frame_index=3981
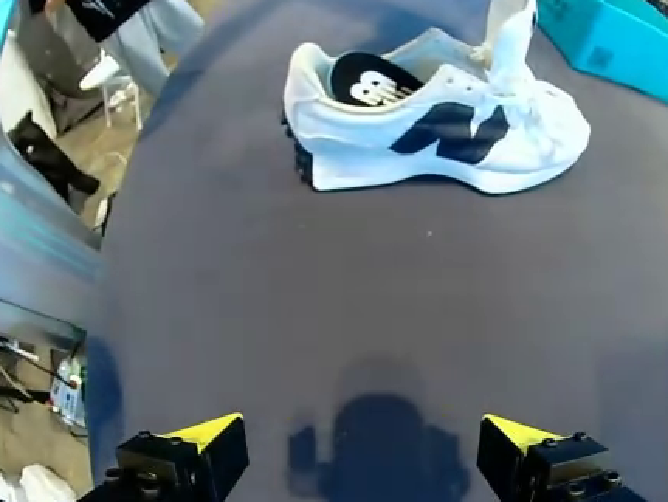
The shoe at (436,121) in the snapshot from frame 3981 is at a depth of 220 millimetres.
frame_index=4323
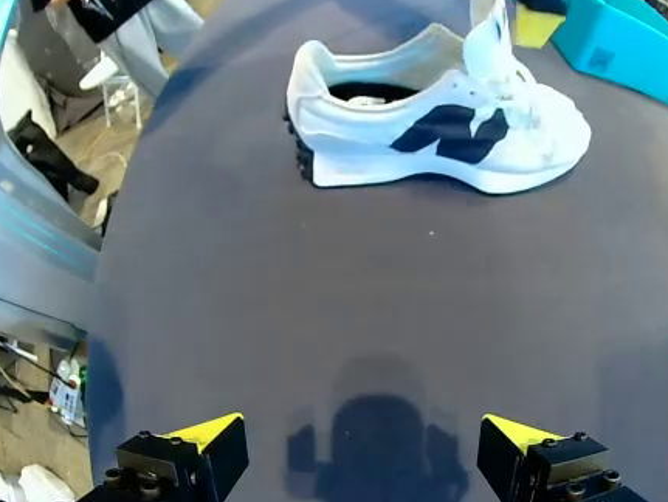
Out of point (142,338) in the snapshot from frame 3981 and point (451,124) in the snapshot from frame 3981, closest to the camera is point (451,124) in the snapshot from frame 3981.
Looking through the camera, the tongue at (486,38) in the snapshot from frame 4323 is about 173 millimetres away.
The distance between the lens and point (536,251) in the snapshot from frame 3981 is 244 millimetres.
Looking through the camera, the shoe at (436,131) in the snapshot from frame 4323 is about 227 millimetres away.
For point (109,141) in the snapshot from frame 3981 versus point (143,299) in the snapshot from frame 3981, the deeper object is point (109,141) in the snapshot from frame 3981.
